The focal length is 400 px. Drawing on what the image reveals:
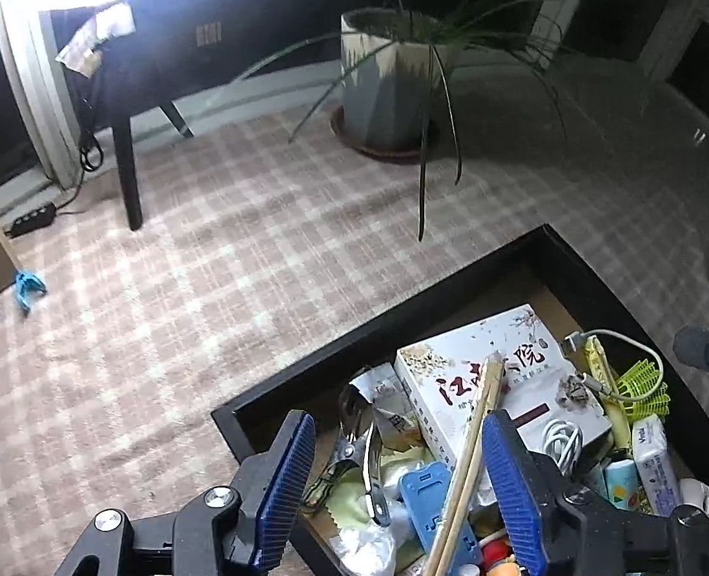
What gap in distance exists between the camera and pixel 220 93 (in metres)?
0.467

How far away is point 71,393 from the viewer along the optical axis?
0.260 meters

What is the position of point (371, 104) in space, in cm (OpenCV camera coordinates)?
(1.4, -19.6, 39.2)

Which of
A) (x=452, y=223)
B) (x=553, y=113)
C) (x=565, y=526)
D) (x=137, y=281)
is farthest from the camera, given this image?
(x=553, y=113)

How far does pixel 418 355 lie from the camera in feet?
0.873

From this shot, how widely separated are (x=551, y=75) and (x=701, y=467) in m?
0.792

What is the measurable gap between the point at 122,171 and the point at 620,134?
2.652 ft

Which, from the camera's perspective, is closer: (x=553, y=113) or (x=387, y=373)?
(x=387, y=373)

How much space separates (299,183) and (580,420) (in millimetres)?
341

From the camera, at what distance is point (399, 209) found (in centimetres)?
39.6

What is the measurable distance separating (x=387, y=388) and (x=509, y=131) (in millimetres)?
446

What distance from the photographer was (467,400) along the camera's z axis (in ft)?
0.804

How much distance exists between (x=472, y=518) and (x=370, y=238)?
10.04 inches

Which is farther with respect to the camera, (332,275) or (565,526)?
(332,275)

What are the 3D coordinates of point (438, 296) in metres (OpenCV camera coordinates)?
(0.062, 0.006, 0.293)

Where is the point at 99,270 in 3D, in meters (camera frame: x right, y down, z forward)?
(-0.246, -0.020, 0.325)

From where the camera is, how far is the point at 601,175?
49.7cm

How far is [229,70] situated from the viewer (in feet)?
1.503

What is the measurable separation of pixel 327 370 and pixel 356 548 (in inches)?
4.68

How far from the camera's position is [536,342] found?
10.89 inches

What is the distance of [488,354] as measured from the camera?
0.845 feet

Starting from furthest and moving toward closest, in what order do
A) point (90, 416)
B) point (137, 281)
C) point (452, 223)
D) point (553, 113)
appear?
1. point (553, 113)
2. point (452, 223)
3. point (137, 281)
4. point (90, 416)

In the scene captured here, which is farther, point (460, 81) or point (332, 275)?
point (460, 81)
